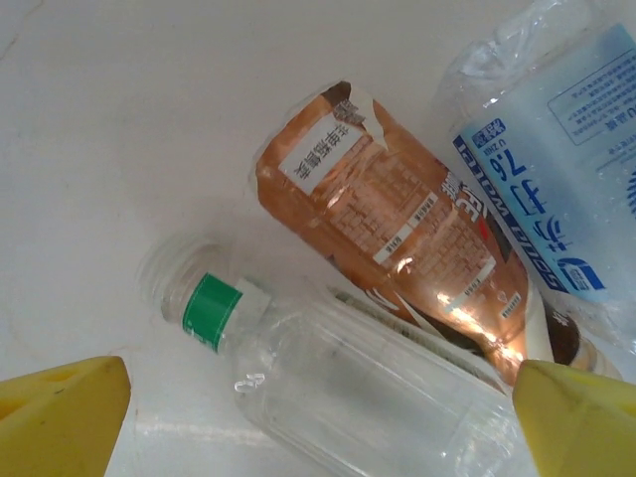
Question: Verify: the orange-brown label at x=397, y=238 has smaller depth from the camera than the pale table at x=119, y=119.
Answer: Yes.

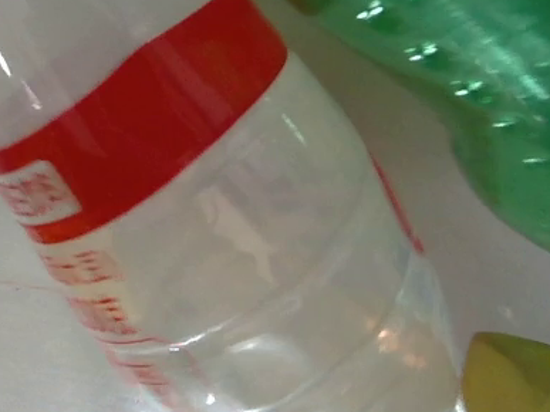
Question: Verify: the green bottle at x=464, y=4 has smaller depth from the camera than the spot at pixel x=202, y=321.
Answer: Yes.

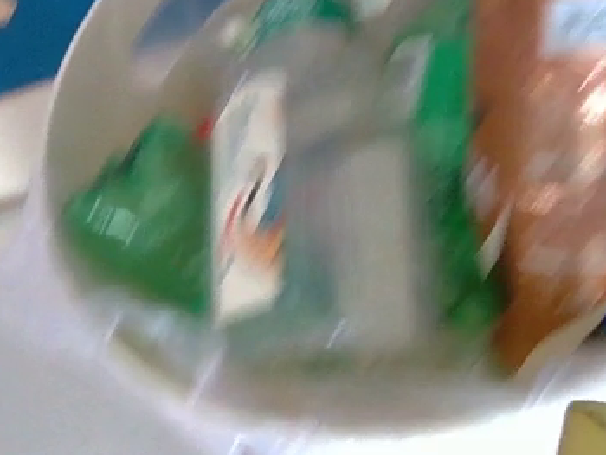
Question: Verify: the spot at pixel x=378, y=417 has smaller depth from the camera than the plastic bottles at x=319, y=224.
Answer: Yes.

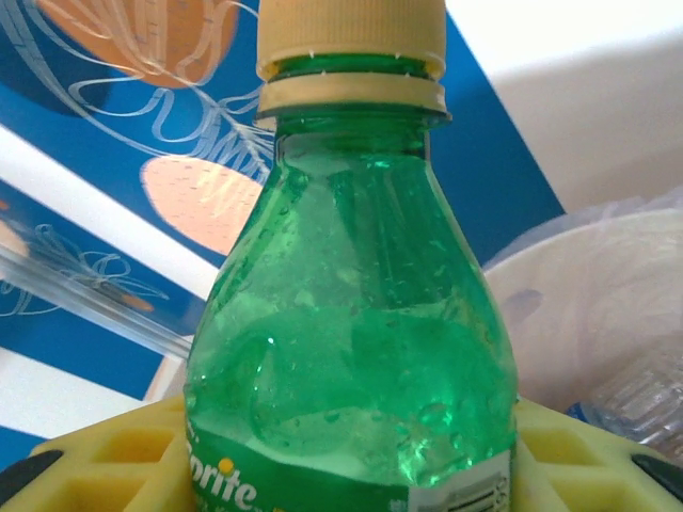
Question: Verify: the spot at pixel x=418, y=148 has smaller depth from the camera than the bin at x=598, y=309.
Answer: Yes.

